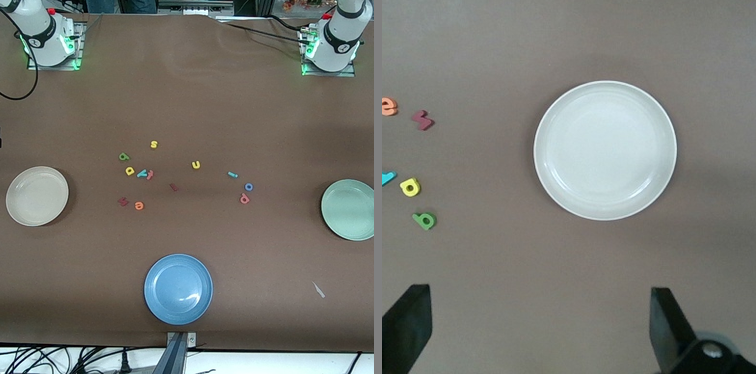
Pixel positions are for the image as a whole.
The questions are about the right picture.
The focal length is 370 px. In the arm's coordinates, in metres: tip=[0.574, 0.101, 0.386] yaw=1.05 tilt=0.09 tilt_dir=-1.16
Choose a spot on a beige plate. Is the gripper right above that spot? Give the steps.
Beige plate: pixel (606, 151)
Where the gripper would land: (572, 150)
Offset right in the picture ~ 0.049 m
Offset up in the picture ~ -0.002 m
Picture right, in the arm's axes = (cos(yaw), sin(yaw)) = (cos(1.05), sin(1.05)) = (0.498, 0.867)
Picture up, in the arm's axes = (-sin(yaw), cos(yaw)) = (-0.867, 0.498)
Move = offset right * picture right + offset up * picture up = 0.049 * (0.498, 0.867) + (-0.002) * (-0.867, 0.498) = (0.026, 0.041) m
New position = tip + move = (0.574, 0.101) + (0.026, 0.041) = (0.600, 0.142) m
Distance to move = sqrt(0.026**2 + 0.041**2) = 0.049 m
Lined up (within 0.02 m)? 0.049 >= 0.02, so no
